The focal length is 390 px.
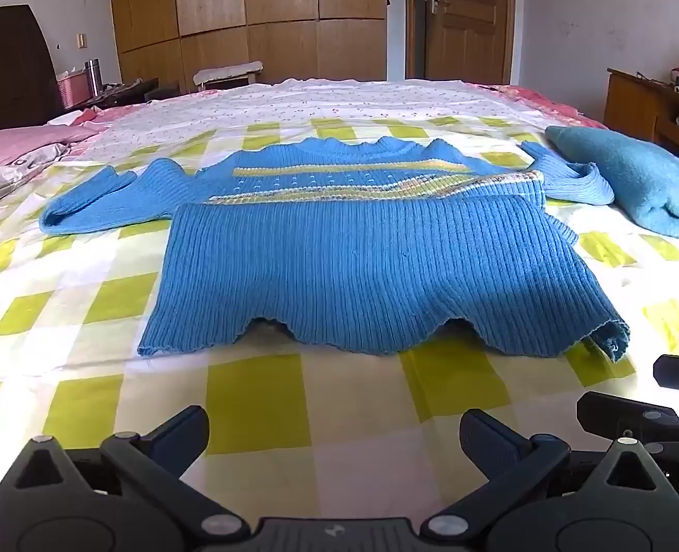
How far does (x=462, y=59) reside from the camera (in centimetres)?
262.6

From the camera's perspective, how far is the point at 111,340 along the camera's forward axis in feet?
0.79

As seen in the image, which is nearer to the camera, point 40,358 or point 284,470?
point 284,470

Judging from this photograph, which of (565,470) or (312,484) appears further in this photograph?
(312,484)

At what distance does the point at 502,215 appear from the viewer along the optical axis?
29.0cm

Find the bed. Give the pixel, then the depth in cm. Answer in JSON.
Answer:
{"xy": [254, 402], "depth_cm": 20.1}

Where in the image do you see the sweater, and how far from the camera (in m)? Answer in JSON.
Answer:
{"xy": [373, 268], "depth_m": 0.282}

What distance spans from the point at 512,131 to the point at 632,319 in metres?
0.52

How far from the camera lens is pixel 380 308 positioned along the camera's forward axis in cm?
24.9

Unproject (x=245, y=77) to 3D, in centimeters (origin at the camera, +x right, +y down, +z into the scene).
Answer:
(-52.0, -113.9, 194.0)

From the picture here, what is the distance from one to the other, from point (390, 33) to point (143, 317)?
9.930ft

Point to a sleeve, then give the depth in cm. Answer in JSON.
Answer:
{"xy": [94, 206], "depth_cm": 38.7}

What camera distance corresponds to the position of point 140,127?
2.902 feet

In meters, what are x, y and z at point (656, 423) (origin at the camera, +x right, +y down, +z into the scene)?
(0.119, 0.050, 0.099)

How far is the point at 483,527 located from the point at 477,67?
133.04 inches

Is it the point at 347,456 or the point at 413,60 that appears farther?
the point at 413,60

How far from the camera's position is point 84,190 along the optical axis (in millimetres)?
399

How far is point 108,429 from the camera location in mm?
181

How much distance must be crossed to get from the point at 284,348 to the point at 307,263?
0.08 meters

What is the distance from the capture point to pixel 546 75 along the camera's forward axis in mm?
2429
